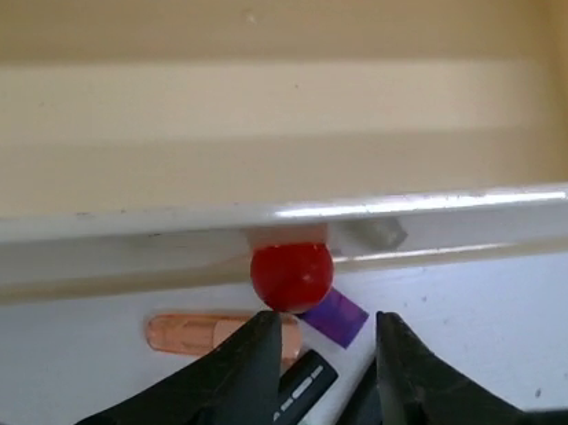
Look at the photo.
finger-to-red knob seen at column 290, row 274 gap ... 3 cm
